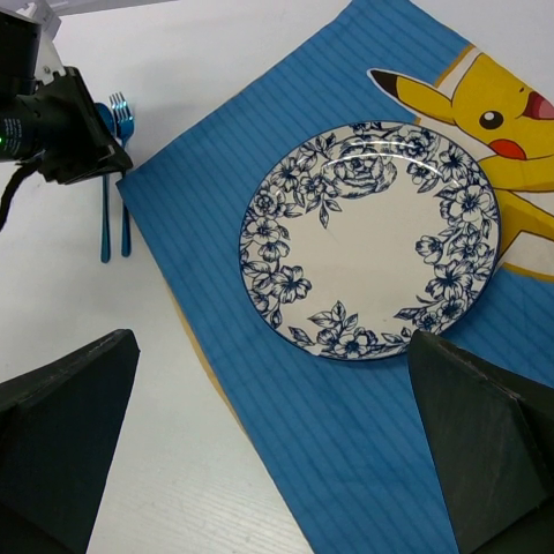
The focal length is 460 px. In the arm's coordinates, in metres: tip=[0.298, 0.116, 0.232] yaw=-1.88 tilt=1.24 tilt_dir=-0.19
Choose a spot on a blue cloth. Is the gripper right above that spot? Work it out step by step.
Blue cloth: at (334, 427)
Going straight down, the gripper lands at: (372, 400)
Gap right in the picture ≈ -0.031 m
Gap up in the picture ≈ -0.019 m
Picture right, in the arm's axes = (cos(yaw), sin(yaw)) = (cos(-1.88), sin(-1.88)) = (-0.304, -0.953)
Picture up, in the arm's axes = (-sin(yaw), cos(yaw)) = (0.953, -0.304)
Move = gap right × picture right + gap up × picture up = -0.031 × (-0.304, -0.953) + (-0.019) × (0.953, -0.304) = (-0.009, 0.035) m
Target = tip + move = (0.298, 0.116) + (-0.009, 0.035) = (0.289, 0.151) m
Length of the move = √((-0.009)² + 0.035²) = 0.036 m
Lined up (within 0.02 m)? 0.036 ≥ 0.02, so no
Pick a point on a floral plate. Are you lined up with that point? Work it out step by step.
Floral plate: at (369, 233)
Going straight down, the gripper lands at: (372, 400)
Gap right in the picture ≈ 0.009 m
Gap up in the picture ≈ 0.138 m
Picture right, in the arm's axes = (cos(yaw), sin(yaw)) = (cos(-1.88), sin(-1.88)) = (-0.304, -0.953)
Picture up, in the arm's axes = (-sin(yaw), cos(yaw)) = (0.953, -0.304)
Move = gap right × picture right + gap up × picture up = 0.009 × (-0.304, -0.953) + 0.138 × (0.953, -0.304) = (0.129, -0.051) m
Target = tip + move = (0.298, 0.116) + (0.129, -0.051) = (0.427, 0.065) m
Length of the move = √(0.129² + (-0.051)²) = 0.139 m
Lined up (within 0.02 m)? 0.139 ≥ 0.02, so no
